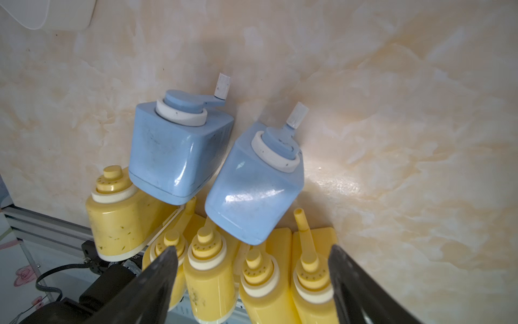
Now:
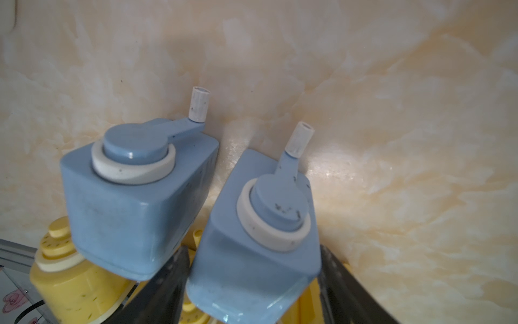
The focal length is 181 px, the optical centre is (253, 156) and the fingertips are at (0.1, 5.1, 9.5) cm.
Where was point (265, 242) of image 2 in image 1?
[270, 160]
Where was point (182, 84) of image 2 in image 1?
[210, 73]
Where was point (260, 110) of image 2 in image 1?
[267, 94]
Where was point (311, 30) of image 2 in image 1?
[305, 37]
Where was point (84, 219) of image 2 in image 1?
[145, 149]
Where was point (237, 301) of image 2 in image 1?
[244, 209]
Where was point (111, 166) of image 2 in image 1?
[170, 109]
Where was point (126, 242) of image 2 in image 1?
[172, 167]
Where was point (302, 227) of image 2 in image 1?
[295, 160]
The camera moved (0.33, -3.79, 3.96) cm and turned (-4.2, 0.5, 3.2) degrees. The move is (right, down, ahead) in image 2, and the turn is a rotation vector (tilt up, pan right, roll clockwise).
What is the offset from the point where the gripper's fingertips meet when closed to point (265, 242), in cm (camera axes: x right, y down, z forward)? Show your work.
In image 1: (270, 160)
Lens distortion: small
Corrected for the turn = (270, 160) rotated by (4.2, -0.5, -3.2) degrees = (268, 146)
Disparity in y = 146 − 242 = -96 px
Pixels from centre = 146 − 156 = -10 px
Depth = (focal length × move down − pixels from centre × move ahead) ÷ disparity = (181 × (-3.79) − (-10) × 3.96) ÷ (-96) = (-685.99 − (-39.6)) ÷ (-96) = -646.39 ÷ (-96) = 6.7 cm
Right of the camera ≈ 0.5 cm
Down from the camera ≈ 3.0 cm
From the fingertips = (right, down, depth) − fingertips = (0.5, 3.0, 6.7) − (0.1, 5.1, 9.5) = (0.4, -2.1, -2.8) cm
Between the fingers? no
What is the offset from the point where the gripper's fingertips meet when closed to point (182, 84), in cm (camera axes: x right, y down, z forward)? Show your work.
In image 1: (210, 73)
Lens distortion: small, but non-square pixels can throw off triangulation
Estimated depth ≈ 13.3 cm
Right of the camera ≈ -5.2 cm
Down from the camera ≈ -4.9 cm
From the fingertips = (right, down, depth) − fingertips = (-5.2, -4.9, 13.3) − (0.1, 5.1, 9.5) = (-5.3, -10.0, 3.8) cm
Between the fingers? no
